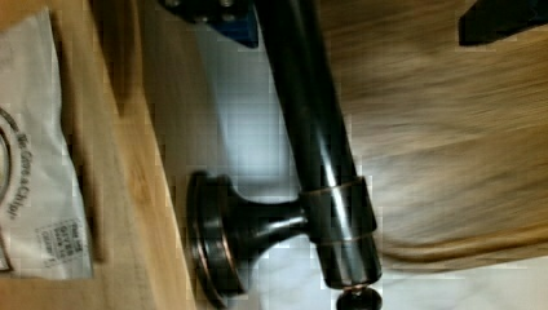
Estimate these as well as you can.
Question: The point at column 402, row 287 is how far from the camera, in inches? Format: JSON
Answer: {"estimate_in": 8.9}

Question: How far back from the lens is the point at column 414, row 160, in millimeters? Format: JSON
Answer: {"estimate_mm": 211}

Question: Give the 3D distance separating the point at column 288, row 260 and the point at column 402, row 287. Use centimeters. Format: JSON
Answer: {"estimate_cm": 6.6}

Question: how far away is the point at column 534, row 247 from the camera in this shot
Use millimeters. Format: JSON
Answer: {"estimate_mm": 207}

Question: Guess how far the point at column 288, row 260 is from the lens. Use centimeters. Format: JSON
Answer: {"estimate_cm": 23.1}

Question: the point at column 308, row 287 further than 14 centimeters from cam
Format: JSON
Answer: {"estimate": true}

